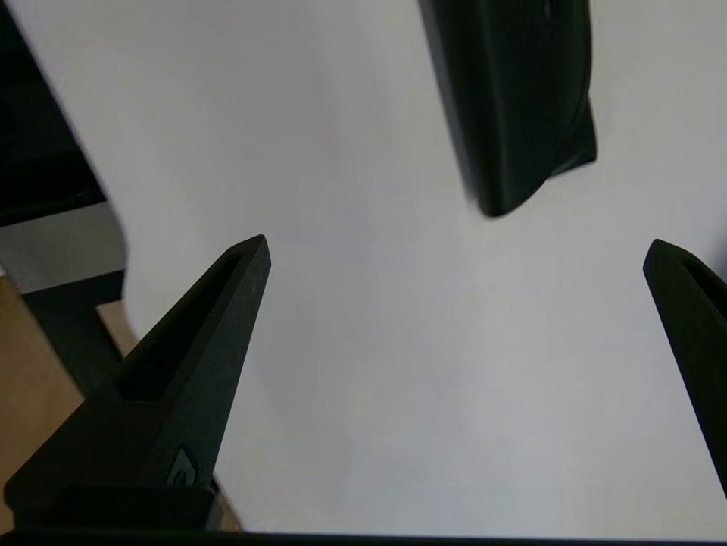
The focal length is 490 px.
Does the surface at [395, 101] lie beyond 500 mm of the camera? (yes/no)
no
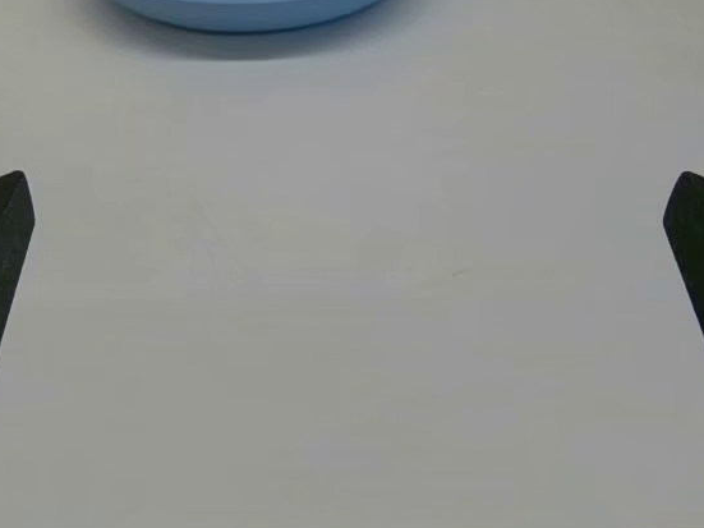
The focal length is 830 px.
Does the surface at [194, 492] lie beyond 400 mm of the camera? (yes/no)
no
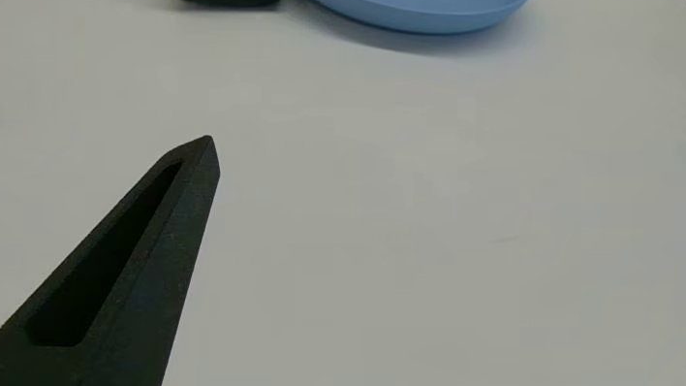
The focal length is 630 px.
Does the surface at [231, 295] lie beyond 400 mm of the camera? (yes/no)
no
